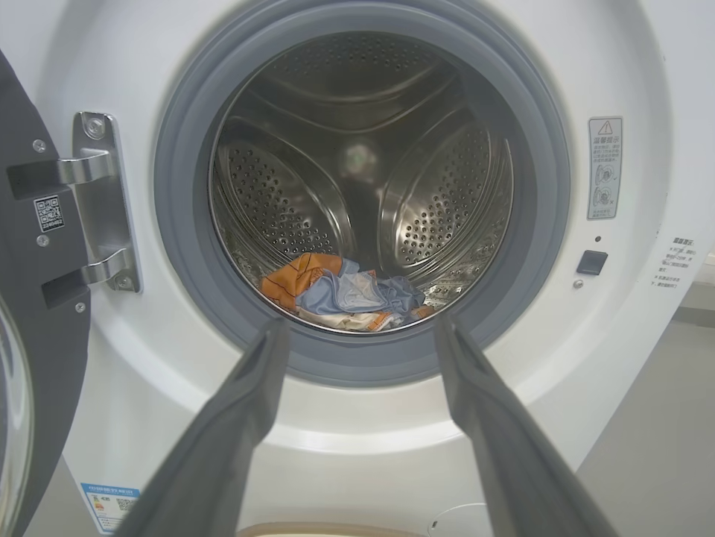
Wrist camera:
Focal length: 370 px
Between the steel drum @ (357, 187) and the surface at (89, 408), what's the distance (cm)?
I'd say 43.2 centimeters.

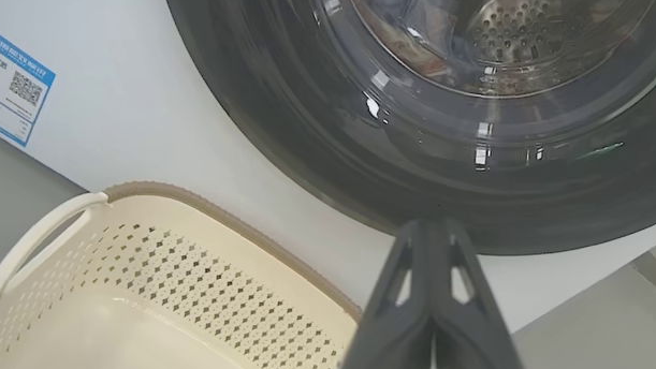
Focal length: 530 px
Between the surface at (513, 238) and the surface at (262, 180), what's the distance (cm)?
I'd say 23.7 centimeters.

